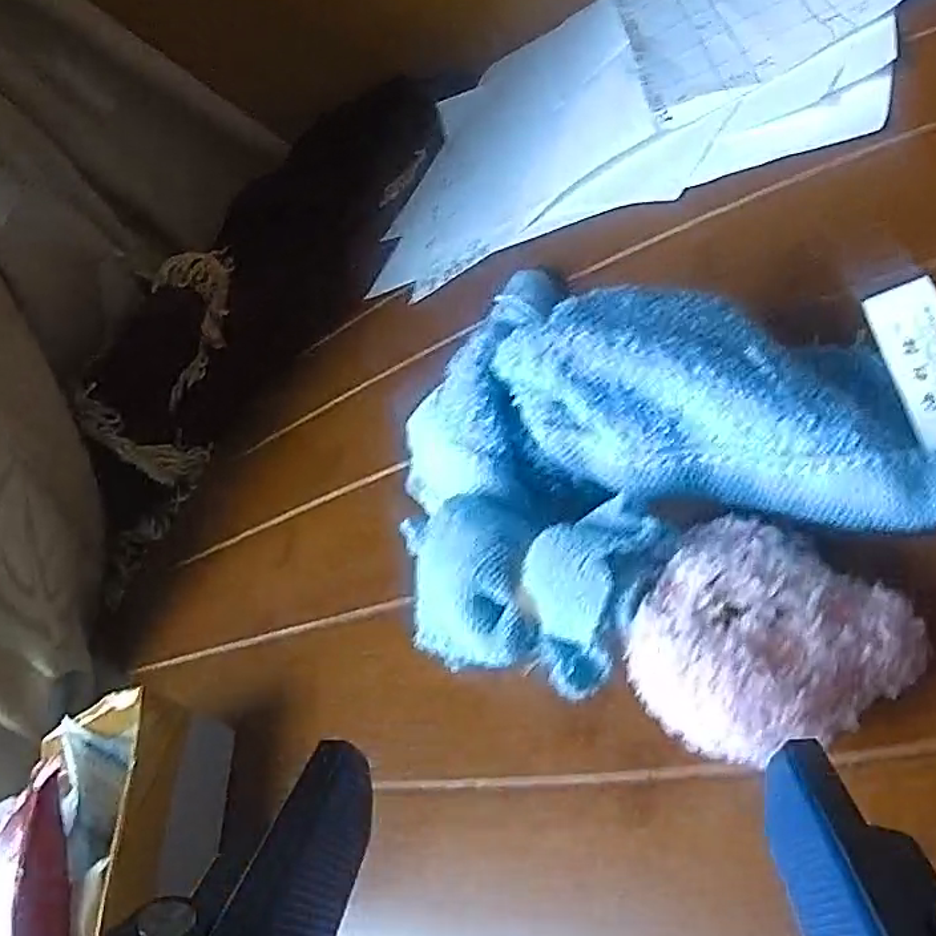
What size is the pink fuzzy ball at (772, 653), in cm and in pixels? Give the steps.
Real size ≈ 4.3 cm
Edge pixels: (713, 757), (824, 563)
Apparent size = sqrt((824 - 713)^2 + (757 - 563)^2) = 224 px
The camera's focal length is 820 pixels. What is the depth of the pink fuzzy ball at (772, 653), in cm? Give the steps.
Depth = focal length * real size / apparent size = 820 * 4.3 / 224 = 15.7 cm
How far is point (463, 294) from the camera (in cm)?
35.6
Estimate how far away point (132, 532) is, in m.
0.475
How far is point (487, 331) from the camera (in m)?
0.215
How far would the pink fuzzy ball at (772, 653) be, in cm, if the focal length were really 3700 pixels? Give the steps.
Depth = focal length * real size / apparent size = 3700 * 4.3 / 224 = 71.0 cm
